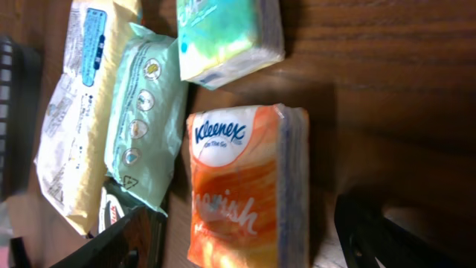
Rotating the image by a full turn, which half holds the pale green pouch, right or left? Left.
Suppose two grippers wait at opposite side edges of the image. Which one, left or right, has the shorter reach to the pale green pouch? Left.
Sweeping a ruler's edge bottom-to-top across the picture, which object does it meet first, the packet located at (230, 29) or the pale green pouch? The pale green pouch.
